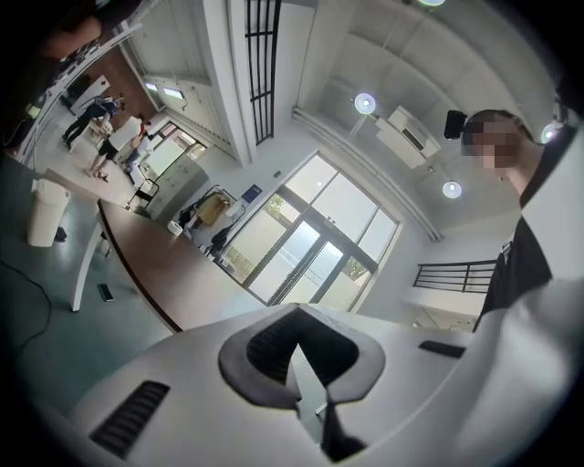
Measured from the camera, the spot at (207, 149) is 128.3 in away.
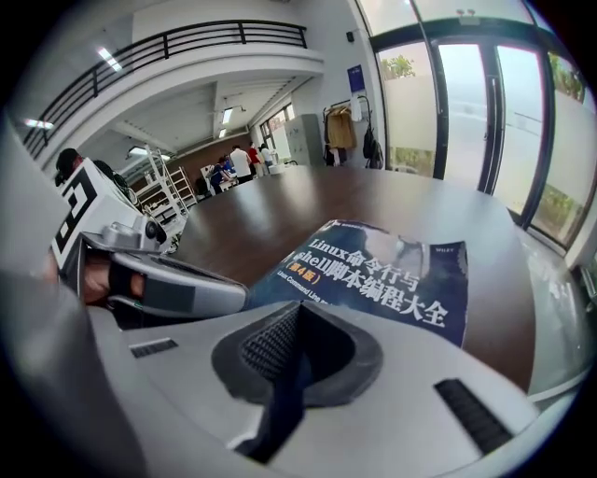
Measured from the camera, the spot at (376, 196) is 13.1 in away.
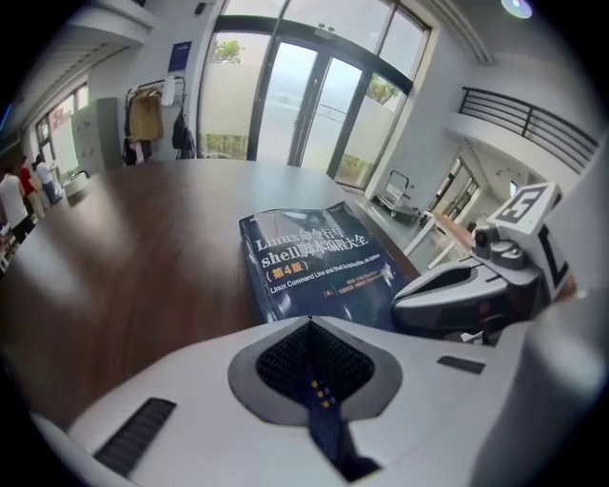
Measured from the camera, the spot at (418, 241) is 44.6 in away.
